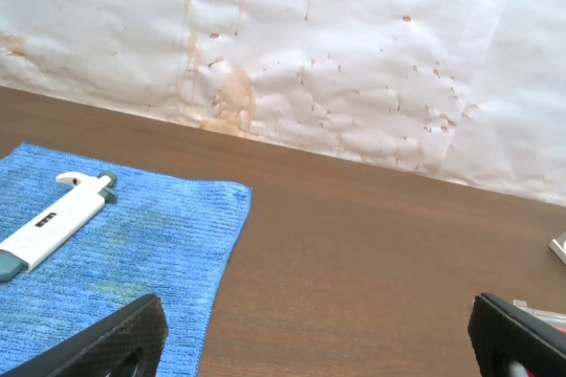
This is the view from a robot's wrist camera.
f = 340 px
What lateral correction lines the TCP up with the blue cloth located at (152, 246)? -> 6.5 inches to the left
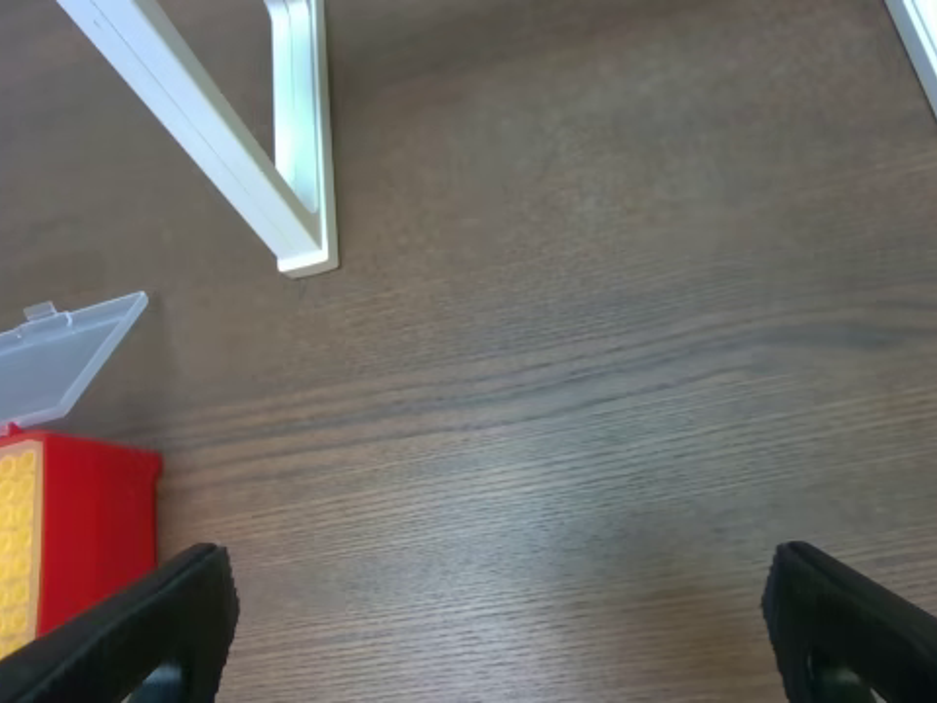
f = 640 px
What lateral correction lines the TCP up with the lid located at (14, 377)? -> 9.7 inches to the left
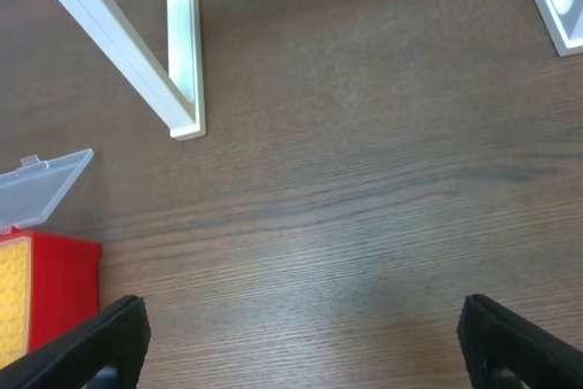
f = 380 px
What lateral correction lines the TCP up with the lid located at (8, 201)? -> 10.1 inches to the left
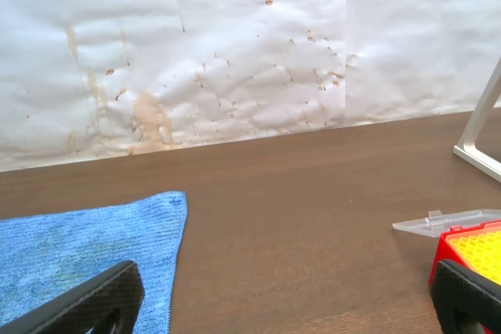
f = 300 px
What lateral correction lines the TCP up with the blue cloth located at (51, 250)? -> 11.3 inches to the left
